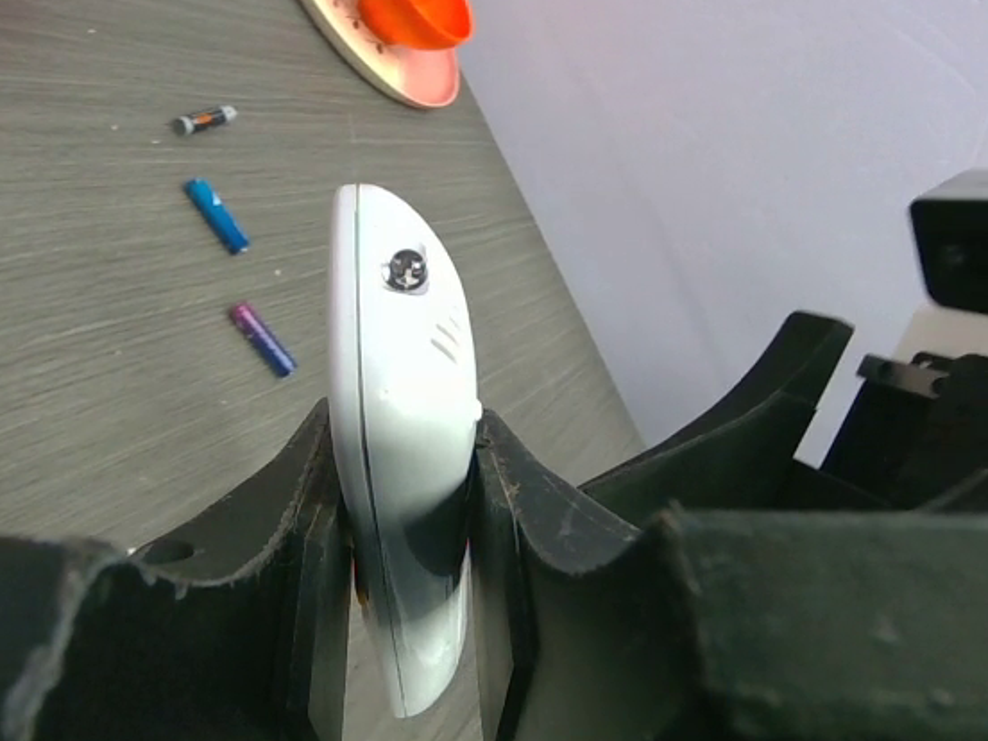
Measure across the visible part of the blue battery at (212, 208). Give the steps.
True size ≈ 4.3 cm
Edges: (192, 180), (243, 251)
Size in the image = √((243 - 192)² + (251 - 180)²) = 87 px
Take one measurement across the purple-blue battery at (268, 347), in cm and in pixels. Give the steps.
True size ≈ 4.2 cm
Edges: (236, 307), (290, 373)
Size in the image = √((290 - 236)² + (373 - 307)²) = 85 px
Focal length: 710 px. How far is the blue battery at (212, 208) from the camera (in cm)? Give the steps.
Distance = focal length × true size / size in the image = 710 × 4.3 / 87 = 35.1 cm
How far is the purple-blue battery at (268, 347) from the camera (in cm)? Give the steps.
Distance = focal length × true size / size in the image = 710 × 4.2 / 85 = 35.1 cm
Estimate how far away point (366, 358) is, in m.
0.08
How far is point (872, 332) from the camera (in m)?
0.60
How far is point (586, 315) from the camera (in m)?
0.72
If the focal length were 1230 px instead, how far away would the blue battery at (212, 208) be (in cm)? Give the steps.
Distance = focal length × true size / size in the image = 1230 × 4.3 / 87 = 60.8 cm
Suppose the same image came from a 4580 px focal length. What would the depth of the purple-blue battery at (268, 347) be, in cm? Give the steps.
Distance = focal length × true size / size in the image = 4580 × 4.2 / 85 = 226.3 cm
